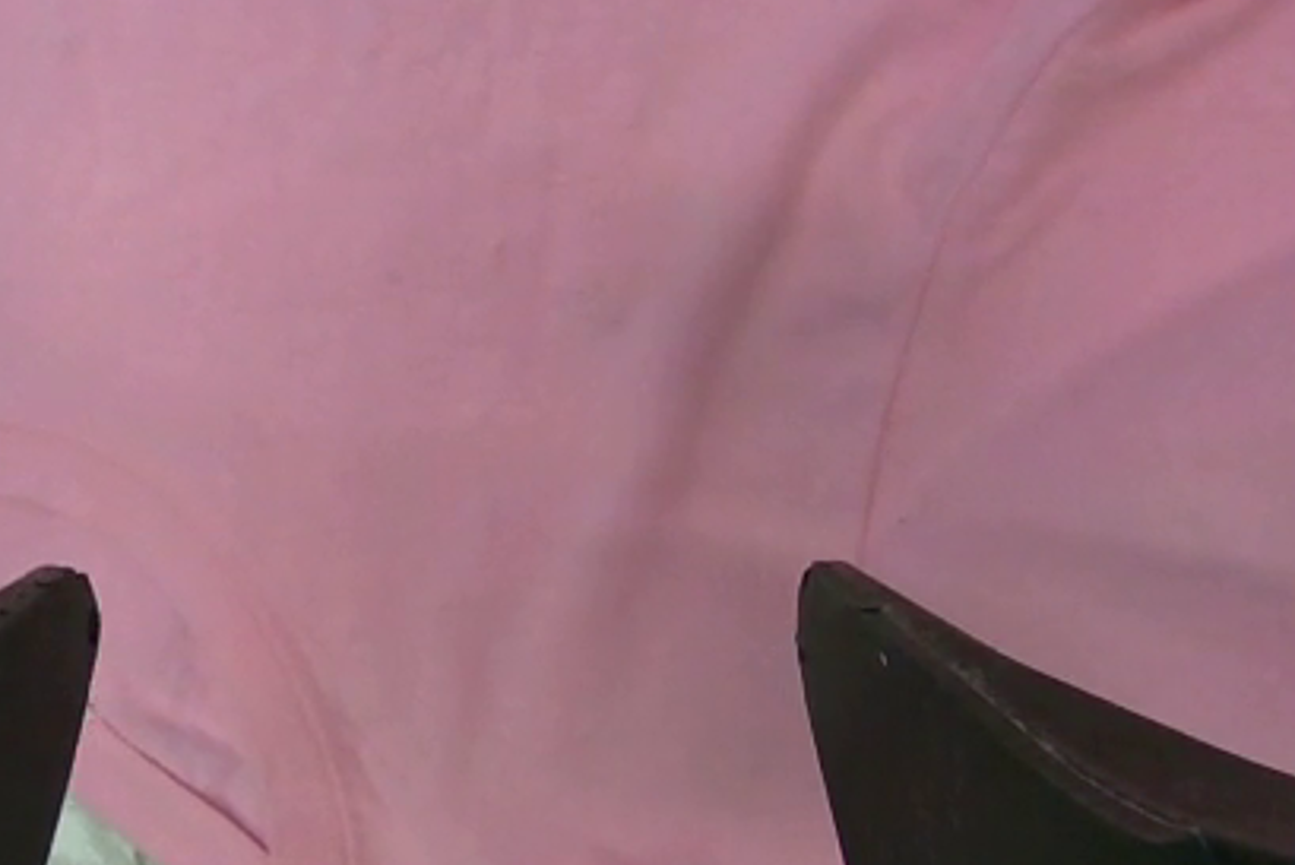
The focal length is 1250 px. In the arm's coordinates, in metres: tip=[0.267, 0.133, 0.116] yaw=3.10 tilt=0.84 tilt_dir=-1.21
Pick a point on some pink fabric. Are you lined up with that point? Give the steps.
Pink fabric: pixel (435, 172)
Spot straight below the gripper: (667, 474)
Gap right in the image ≈ -0.047 m
Gap up in the image ≈ 0.058 m
Image right, in the arm's axes = (cos(yaw), sin(yaw)) = (cos(3.10), sin(3.10)) = (-0.999, 0.042)
Image up, in the arm's axes = (-sin(yaw), cos(yaw)) = (-0.042, -0.999)
Move = gap right * image right + gap up * image up = -0.047 * (-0.999, 0.042) + 0.058 * (-0.042, -0.999) = (0.045, -0.060) m
Goal = tip + move = (0.267, 0.133) + (0.045, -0.060) = (0.312, 0.073) m
Distance to move = sqrt(0.045^2 + (-0.060)^2) = 0.075 m
Lined up (within 0.02 m)? 0.075 >= 0.02, so no
